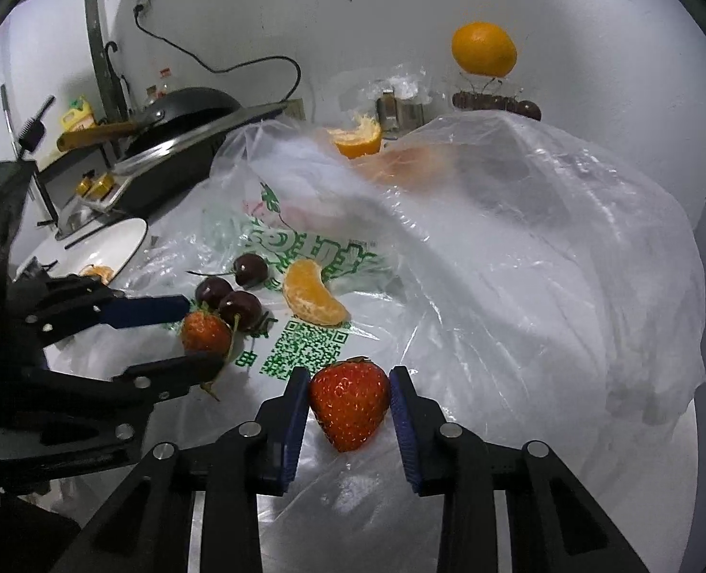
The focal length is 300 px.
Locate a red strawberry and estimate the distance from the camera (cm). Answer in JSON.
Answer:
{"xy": [350, 403], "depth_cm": 10.5}

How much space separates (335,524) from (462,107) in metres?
0.485

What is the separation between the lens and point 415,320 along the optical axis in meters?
0.168

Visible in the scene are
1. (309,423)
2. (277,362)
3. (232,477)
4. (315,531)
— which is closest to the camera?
(232,477)

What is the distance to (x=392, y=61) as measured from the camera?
448 mm

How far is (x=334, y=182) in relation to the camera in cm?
16.7

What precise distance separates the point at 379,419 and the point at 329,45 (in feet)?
2.189

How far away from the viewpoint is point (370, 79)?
1.612 feet

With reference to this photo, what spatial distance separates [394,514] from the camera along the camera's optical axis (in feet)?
0.315

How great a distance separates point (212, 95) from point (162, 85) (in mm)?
326

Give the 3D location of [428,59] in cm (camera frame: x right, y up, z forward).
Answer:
(14.3, 42.7, 41.8)

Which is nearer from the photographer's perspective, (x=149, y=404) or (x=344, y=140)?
(x=149, y=404)

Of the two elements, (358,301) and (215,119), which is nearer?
(358,301)

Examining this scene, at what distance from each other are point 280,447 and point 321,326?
0.358 feet

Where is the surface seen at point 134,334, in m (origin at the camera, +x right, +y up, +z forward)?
(-0.173, -0.037, 0.184)

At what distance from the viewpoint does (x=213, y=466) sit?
5.9cm

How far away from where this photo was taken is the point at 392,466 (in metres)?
0.113

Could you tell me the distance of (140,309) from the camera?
0.470 ft
